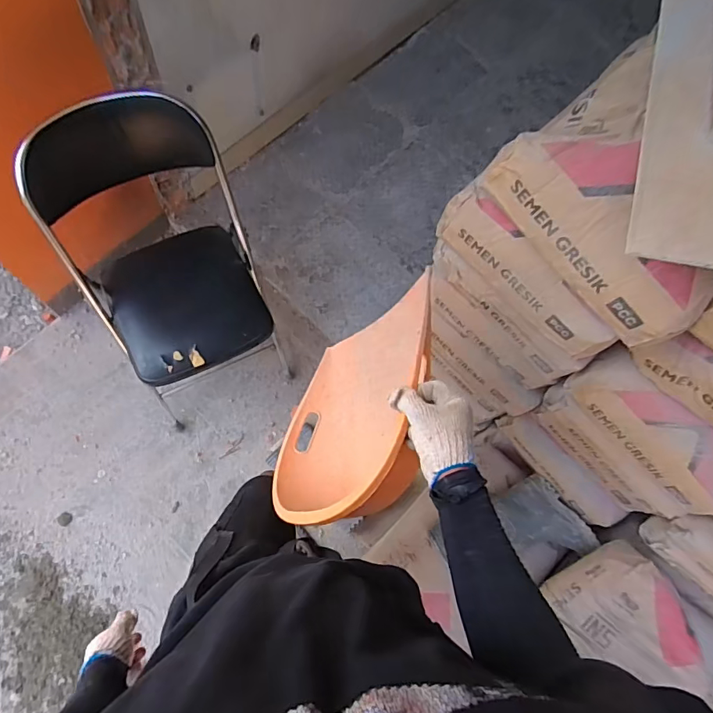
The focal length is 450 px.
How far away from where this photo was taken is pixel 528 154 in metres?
0.683

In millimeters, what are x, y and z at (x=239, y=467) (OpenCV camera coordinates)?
(-409, 392, 1508)

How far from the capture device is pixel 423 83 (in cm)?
230.8

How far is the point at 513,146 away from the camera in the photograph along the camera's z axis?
69.7 centimetres

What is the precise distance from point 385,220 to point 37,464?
5.211ft

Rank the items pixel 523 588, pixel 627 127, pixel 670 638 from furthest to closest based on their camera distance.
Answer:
1. pixel 670 638
2. pixel 627 127
3. pixel 523 588

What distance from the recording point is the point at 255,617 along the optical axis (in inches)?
12.83

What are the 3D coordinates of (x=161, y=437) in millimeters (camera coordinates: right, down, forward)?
(-683, 286, 1505)

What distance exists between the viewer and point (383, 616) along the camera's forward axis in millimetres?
367

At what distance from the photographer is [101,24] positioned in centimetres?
113.2

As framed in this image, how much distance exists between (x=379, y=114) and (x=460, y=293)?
1.457 m

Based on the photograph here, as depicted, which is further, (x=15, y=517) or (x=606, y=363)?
(x=15, y=517)

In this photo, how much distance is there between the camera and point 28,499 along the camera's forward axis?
1.387 meters

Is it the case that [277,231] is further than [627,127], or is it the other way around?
[277,231]

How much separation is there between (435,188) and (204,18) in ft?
3.349

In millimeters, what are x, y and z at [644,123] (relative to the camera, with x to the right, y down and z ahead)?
(353, -283, 645)

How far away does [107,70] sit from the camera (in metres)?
1.222

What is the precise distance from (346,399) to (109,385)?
1090mm

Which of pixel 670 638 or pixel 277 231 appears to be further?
pixel 277 231

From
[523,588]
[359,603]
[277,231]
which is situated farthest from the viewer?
[277,231]

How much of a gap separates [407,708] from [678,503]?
3.153 ft

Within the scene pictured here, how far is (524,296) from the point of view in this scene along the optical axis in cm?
84.8

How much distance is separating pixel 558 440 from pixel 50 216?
1.312 m
